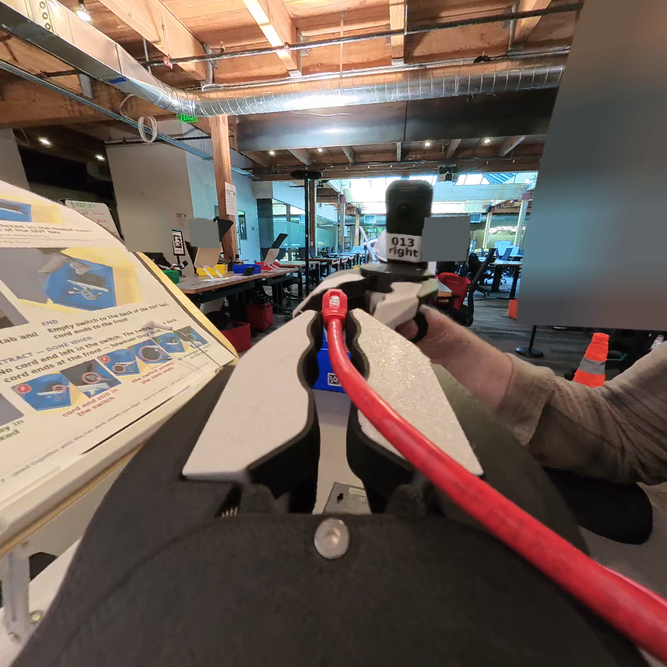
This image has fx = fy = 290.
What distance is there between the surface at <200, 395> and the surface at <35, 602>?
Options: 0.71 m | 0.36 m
0.36 m
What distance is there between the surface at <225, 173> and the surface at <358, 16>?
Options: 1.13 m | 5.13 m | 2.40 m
2.40 m
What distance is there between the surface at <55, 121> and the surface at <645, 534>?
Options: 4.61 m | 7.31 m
7.31 m
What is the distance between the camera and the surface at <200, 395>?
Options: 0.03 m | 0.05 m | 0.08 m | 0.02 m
0.08 m
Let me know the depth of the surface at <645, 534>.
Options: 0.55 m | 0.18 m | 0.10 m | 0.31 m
0.31 m
